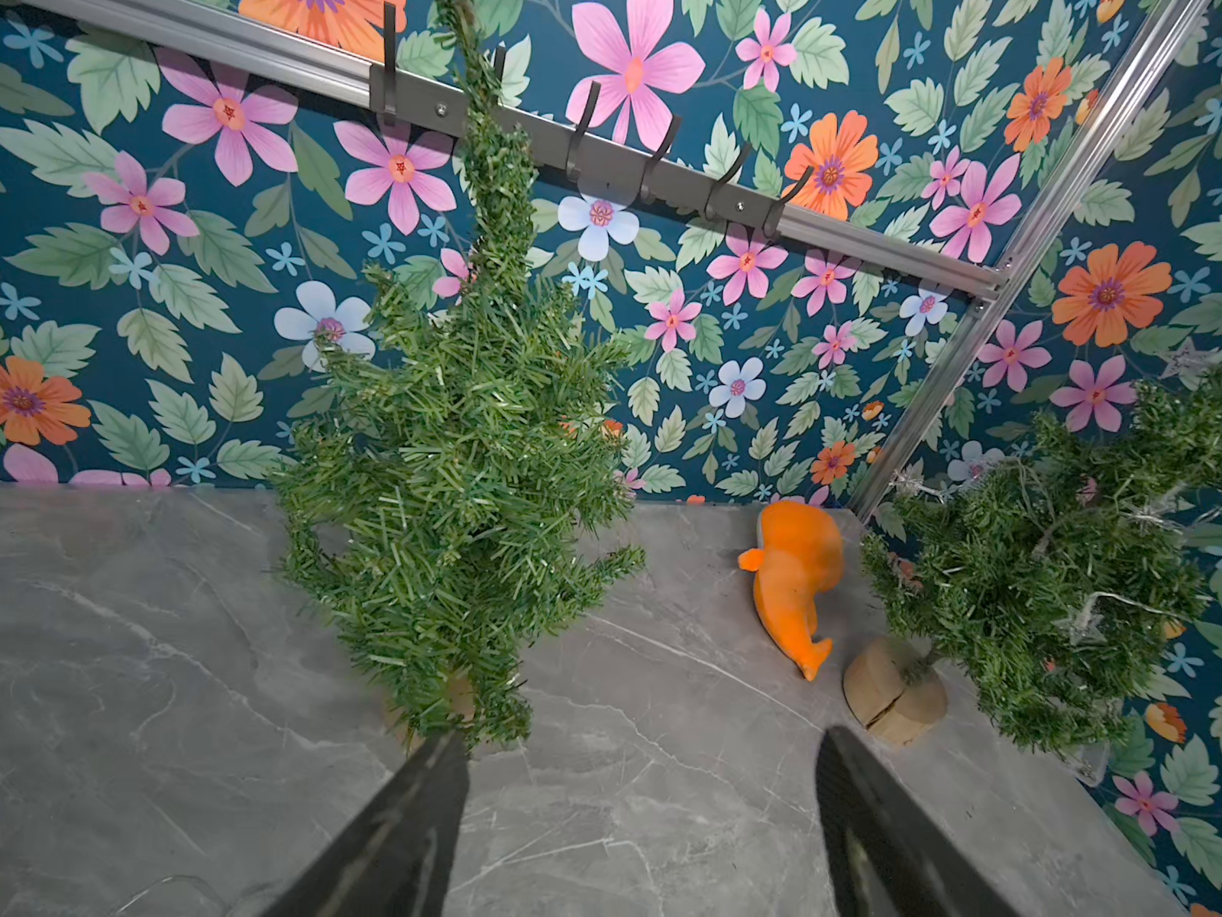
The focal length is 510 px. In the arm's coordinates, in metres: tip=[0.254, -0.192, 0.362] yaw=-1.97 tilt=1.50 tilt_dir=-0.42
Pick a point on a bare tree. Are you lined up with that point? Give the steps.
Bare tree: pixel (459, 475)
Spot straight below the gripper: below the picture
Gap right in the picture ≈ -0.075 m
Gap up in the picture ≈ 0.154 m
Picture right, in the arm's axes = (cos(yaw), sin(yaw)) = (cos(-1.97), sin(-1.97)) = (-0.389, -0.921)
Picture up, in the arm's axes = (-sin(yaw), cos(yaw)) = (0.921, -0.389)
Move = gap right × picture right + gap up × picture up = -0.075 × (-0.389, -0.921) + 0.154 × (0.921, -0.389) = (0.171, 0.009) m
New position = tip + move = (0.254, -0.192) + (0.171, 0.009) = (0.425, -0.183) m
Length of the move = √(0.171² + 0.009²) = 0.171 m
Lined up (within 0.02 m)? 0.171 ≥ 0.02, so no
